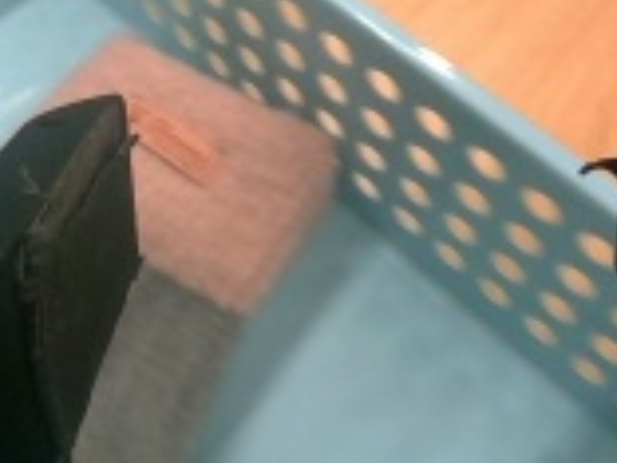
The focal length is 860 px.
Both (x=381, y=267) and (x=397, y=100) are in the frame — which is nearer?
(x=397, y=100)

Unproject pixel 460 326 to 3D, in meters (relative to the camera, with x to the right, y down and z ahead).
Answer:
(0.043, 0.026, 0.244)

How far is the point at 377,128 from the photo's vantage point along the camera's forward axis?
215 mm

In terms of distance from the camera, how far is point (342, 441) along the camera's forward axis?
9.13 inches

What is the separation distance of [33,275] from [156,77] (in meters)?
0.170

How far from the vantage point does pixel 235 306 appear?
21.6 centimetres

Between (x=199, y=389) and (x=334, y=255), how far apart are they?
2.35 inches

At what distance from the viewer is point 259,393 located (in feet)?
0.780

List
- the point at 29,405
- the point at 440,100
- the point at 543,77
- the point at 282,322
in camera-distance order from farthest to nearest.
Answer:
the point at 543,77
the point at 282,322
the point at 440,100
the point at 29,405

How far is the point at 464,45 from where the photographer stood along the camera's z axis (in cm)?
29.0

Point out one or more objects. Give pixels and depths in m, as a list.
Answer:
- pinkish-grey cloth (251,207): 0.219 m

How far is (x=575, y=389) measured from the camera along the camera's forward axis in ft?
0.749

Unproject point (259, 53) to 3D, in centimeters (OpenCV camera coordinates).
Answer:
(-1.3, -4.9, 23.4)

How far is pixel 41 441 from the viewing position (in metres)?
0.077

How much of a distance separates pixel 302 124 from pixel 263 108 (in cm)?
1.1

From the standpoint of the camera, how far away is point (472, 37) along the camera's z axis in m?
0.291

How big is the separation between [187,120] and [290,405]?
82 millimetres

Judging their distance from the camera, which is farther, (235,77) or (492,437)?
(235,77)
